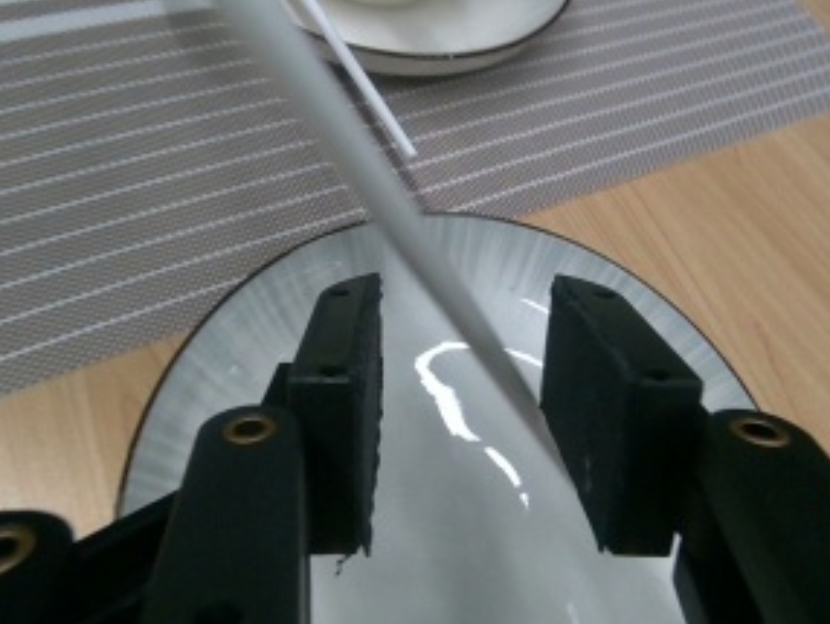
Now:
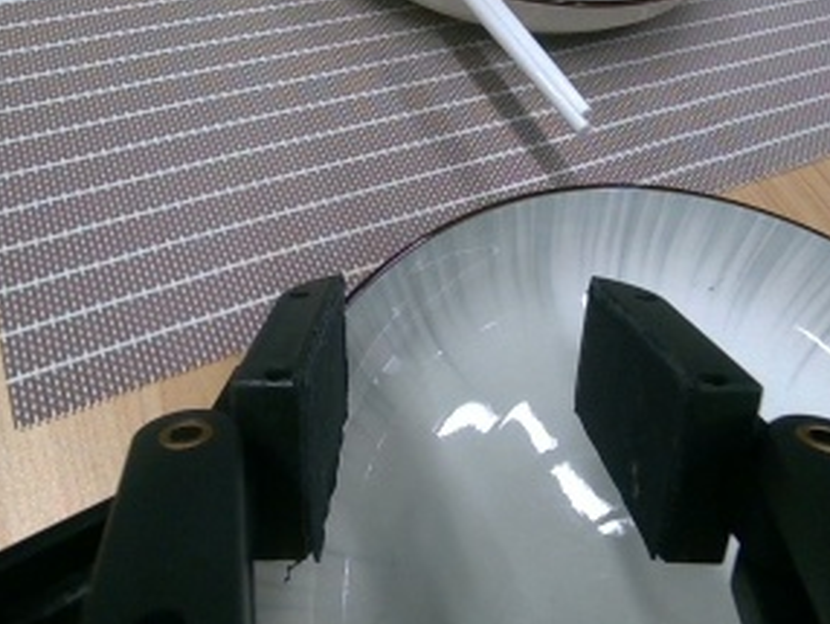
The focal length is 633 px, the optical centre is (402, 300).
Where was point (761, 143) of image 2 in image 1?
[588, 165]
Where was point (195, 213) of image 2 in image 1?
[114, 233]
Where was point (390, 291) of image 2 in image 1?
[251, 298]
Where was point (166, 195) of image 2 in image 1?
[90, 219]
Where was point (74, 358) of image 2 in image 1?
[17, 351]
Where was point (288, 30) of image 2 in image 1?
[195, 72]
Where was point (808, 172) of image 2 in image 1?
[624, 188]
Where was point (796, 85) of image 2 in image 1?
[625, 113]
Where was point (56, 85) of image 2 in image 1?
out of view
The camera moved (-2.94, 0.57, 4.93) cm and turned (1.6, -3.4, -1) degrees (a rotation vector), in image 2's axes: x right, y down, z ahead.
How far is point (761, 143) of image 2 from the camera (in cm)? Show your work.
In image 1: (588, 165)
Lens distortion: small
With the camera's turn undone = (588, 165) rotated by (-1.6, 3.4, 1) degrees = (631, 185)
Parallax in x = 631 − 761 = -130 px
Pixels from centre = 631 − 402 = 229 px
Depth = (focal length × move right − pixels from centre × move ahead) / parallax = (633 × (-2.94) − 229 × 4.93) / (-130) = (-1861.02 − 1128.97) / (-130) = -2989.99 / (-130) = 23.0 cm
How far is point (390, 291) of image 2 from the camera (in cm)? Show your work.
In image 1: (251, 298)
Lens distortion: small
With the camera's turn undone = (251, 298) rotated by (-1.6, 3.4, 1) degrees = (290, 313)
Parallax in x = 290 − 390 = -100 px
Pixels from centre = 290 − 402 = -112 px
Depth = (focal length × move right − pixels from centre × move ahead) / parallax = (633 × (-2.94) − (-112) × 4.93) / (-100) = (-1861.02 − (-552.16)) / (-100) = -1308.86 / (-100) = 13.1 cm
